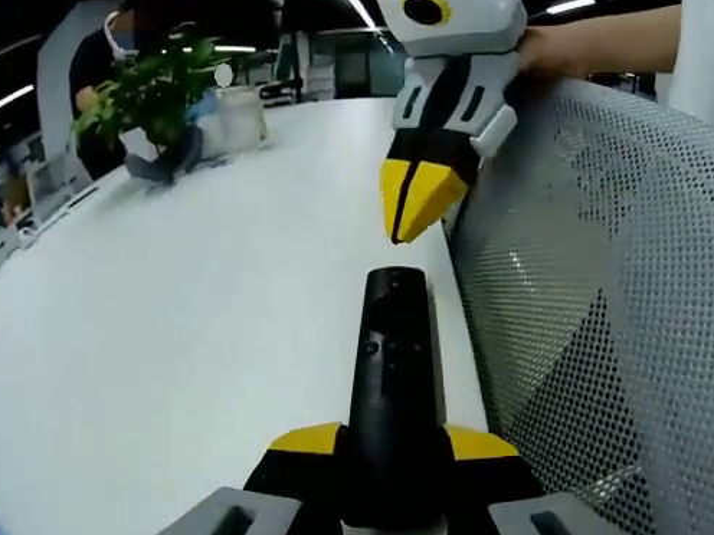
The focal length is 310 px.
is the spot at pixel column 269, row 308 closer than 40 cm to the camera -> yes
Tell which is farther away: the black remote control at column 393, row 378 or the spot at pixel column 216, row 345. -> the spot at pixel column 216, row 345
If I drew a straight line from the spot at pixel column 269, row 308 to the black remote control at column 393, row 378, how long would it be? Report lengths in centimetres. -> roughly 11.0 cm
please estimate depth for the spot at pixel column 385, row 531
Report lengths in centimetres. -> roughly 7.6 cm
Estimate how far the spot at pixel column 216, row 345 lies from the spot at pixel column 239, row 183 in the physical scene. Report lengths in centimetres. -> roughly 30.8 cm
